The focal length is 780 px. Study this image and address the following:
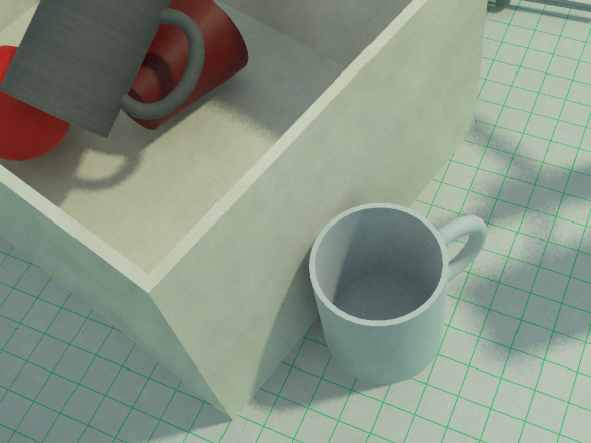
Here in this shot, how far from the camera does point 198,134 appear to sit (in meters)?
0.570

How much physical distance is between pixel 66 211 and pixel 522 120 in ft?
1.071

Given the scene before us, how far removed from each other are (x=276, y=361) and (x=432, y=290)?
0.338 feet

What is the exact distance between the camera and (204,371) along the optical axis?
393 millimetres

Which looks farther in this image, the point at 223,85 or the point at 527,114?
the point at 223,85

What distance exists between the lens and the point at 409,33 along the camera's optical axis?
38.3cm

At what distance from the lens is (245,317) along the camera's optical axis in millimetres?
399

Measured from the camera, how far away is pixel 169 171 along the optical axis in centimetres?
55.6

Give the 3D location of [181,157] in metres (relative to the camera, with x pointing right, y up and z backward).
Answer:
(-0.081, 0.046, -0.561)

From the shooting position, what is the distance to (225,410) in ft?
1.457

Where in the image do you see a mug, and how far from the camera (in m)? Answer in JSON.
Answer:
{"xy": [99, 43], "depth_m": 0.460}

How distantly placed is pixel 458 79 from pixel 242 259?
0.194 meters

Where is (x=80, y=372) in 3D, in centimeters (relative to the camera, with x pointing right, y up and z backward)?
(-13.3, -9.3, -48.7)

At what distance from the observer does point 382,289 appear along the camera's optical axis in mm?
485

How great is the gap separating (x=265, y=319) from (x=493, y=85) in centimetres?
26.4

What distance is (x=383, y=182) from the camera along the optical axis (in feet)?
1.499
